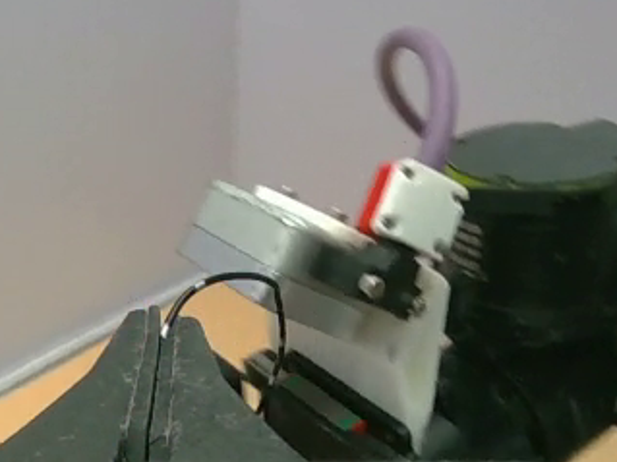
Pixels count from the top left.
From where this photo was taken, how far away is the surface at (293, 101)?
About 97.7 cm.
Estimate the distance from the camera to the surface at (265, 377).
Depth: 23.1 cm.
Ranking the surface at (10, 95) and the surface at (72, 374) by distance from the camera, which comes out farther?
The surface at (72, 374) lies farther out.
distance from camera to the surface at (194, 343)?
The depth is 12.2 cm.
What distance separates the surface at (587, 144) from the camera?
The camera is 26.0 cm from the surface at (587, 144).
